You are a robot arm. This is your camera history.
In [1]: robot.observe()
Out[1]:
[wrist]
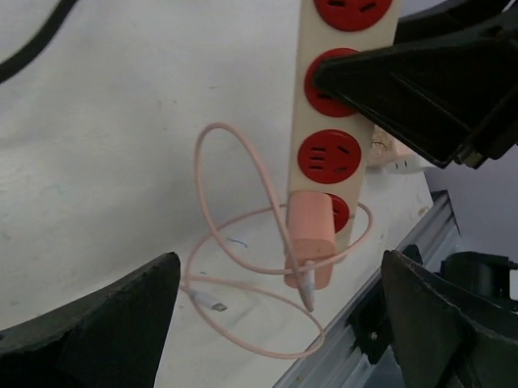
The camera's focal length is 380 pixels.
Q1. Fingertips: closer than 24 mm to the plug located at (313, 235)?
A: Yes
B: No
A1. B

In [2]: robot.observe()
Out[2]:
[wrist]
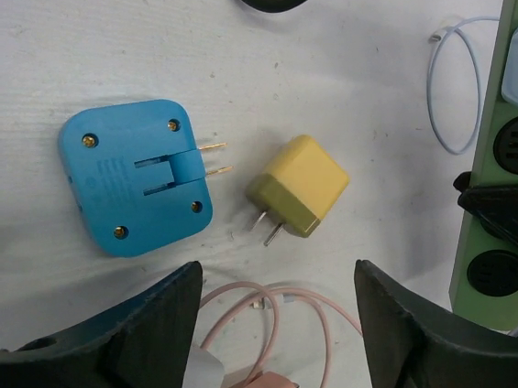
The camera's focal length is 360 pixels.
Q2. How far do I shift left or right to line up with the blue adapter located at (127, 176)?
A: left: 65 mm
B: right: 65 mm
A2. A

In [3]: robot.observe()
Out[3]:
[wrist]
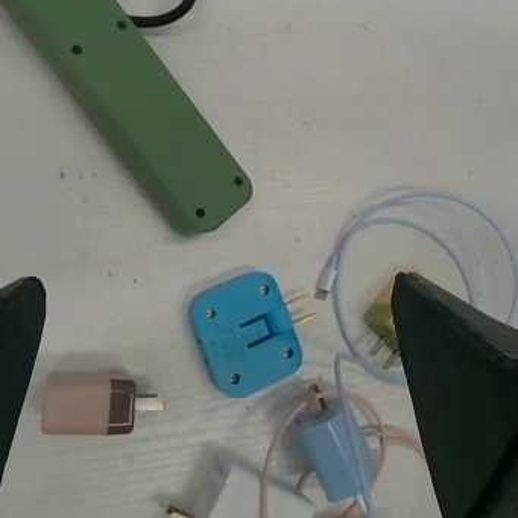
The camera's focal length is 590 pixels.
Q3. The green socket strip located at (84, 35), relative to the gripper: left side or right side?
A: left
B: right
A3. A

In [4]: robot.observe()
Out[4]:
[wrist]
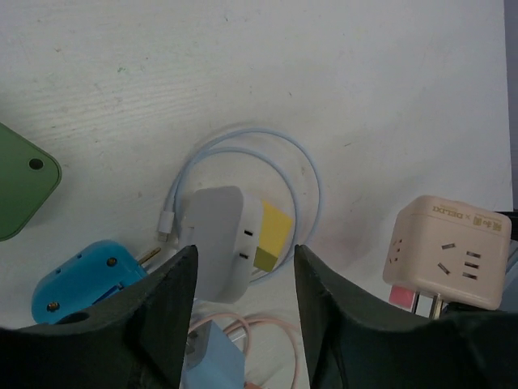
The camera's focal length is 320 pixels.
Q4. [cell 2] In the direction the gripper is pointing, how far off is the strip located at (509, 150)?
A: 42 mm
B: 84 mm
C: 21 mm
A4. B

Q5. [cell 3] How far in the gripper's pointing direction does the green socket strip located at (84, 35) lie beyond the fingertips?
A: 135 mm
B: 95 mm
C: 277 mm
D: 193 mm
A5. D

